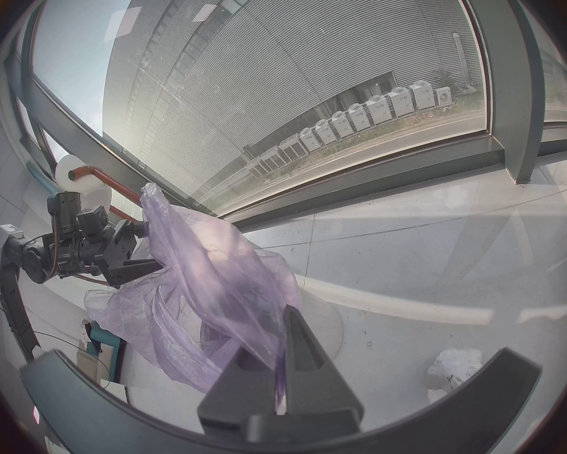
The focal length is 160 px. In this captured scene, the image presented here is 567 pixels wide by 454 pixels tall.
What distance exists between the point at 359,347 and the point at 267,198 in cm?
62.6

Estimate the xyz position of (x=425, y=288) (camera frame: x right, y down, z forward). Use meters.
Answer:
(0.293, 0.127, 0.259)

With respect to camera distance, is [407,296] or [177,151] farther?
[177,151]

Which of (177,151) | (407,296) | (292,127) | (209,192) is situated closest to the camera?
(407,296)

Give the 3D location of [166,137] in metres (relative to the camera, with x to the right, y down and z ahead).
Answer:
(-0.459, -0.351, 0.504)

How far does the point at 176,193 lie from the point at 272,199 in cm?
60.4

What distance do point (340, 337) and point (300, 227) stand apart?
1.201 ft

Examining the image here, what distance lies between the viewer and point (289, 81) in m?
0.31

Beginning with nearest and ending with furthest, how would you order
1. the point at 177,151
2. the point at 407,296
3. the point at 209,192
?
1. the point at 407,296
2. the point at 177,151
3. the point at 209,192

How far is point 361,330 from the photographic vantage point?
0.30 meters

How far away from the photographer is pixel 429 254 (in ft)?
0.93

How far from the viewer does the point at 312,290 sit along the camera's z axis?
429 millimetres

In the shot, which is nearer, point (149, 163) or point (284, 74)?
point (284, 74)

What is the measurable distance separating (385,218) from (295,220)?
0.32 meters

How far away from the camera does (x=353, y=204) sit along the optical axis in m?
0.48

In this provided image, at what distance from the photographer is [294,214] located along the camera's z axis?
24.77 inches

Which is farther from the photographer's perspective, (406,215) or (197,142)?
(197,142)

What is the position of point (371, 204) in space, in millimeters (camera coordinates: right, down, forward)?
(257, -64, 442)

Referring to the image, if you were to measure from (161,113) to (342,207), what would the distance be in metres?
0.70

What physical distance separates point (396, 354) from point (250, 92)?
0.69 meters

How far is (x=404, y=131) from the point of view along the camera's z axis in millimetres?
336

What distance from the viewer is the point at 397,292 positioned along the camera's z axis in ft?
0.97

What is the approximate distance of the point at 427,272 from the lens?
27.0 centimetres
